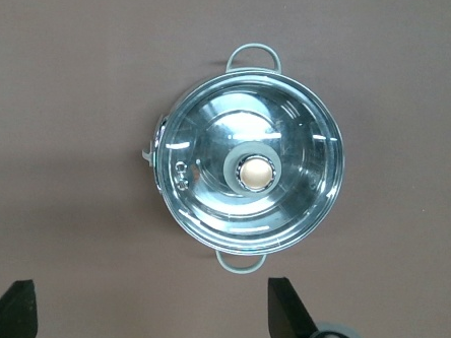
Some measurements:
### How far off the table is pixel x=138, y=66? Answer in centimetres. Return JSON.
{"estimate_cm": 0.0}

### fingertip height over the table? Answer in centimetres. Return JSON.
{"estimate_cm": 47.9}

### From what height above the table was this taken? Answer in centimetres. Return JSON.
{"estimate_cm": 63.6}

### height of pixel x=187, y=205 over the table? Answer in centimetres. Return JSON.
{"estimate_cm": 10.7}

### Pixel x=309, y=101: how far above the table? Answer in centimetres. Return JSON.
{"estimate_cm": 11.7}

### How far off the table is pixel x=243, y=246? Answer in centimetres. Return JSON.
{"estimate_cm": 12.7}

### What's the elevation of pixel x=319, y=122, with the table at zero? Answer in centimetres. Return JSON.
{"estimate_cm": 10.8}

